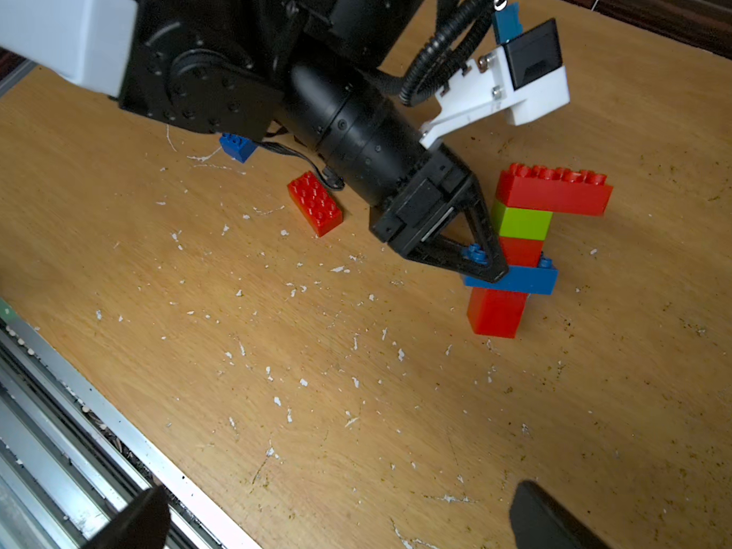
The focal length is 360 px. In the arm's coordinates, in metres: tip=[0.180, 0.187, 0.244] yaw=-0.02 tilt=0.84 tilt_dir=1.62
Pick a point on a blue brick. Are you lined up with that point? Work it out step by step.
Blue brick: pixel (525, 279)
Where the gripper would land, going straight down: (351, 468)
Gap right in the picture ≈ 0.135 m
Gap up in the picture ≈ 0.128 m
Picture right, in the arm's axes = (cos(yaw), sin(yaw)) = (cos(-0.02), sin(-0.02)) = (1.000, -0.020)
Picture up, in the arm's axes = (-sin(yaw), cos(yaw)) = (0.020, 1.000)
Move = gap right × picture right + gap up × picture up = 0.135 × (1.000, -0.020) + 0.128 × (0.020, 1.000) = (0.138, 0.125) m
New position = tip + move = (0.180, 0.187) + (0.138, 0.125) = (0.318, 0.312) m
Distance to move = √(0.138² + 0.125²) = 0.186 m
Lined up (within 0.02 m)? 0.186 ≥ 0.02, so no
